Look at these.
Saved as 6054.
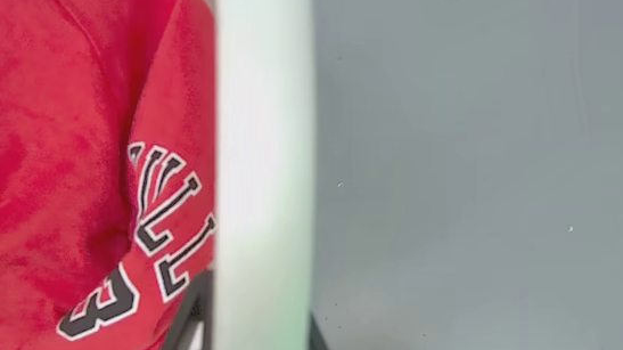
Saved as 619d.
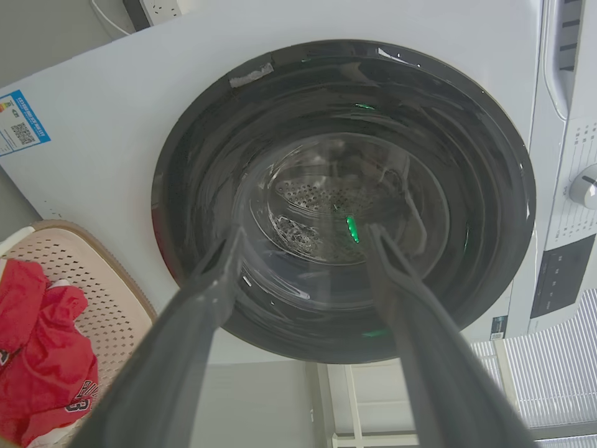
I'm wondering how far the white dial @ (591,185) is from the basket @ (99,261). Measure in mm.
They're about 713mm apart.
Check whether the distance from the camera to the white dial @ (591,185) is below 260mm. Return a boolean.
False
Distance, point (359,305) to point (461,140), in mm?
That's roughly 307mm.
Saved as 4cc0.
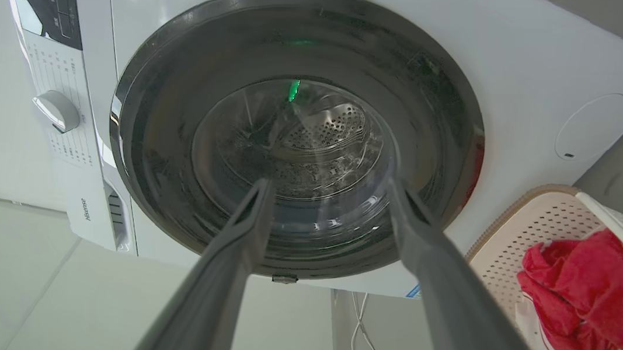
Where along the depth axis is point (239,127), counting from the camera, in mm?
411mm from the camera.
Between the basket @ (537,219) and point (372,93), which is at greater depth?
The basket @ (537,219) is further.
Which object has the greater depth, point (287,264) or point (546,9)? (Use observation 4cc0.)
I think point (287,264).
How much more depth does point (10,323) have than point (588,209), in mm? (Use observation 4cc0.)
Around 538mm deeper.
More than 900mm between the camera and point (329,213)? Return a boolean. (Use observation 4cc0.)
False
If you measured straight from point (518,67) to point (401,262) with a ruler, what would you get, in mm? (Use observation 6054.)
Around 166mm.
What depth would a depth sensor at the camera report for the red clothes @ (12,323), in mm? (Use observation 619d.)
Depth: 411mm.
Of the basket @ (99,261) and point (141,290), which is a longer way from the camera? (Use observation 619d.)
Point (141,290) is more distant.
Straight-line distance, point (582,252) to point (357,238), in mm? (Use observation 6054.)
Around 165mm.
